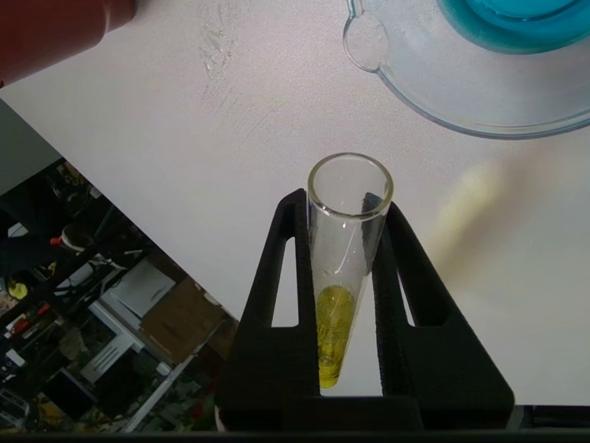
Q: distance camera the point at (118, 95)
A: 309mm
Q: What's the range from the camera to the point at (436, 228)?
A: 213mm
Q: Need depth of the point at (110, 357) from the camera.
A: 2513mm
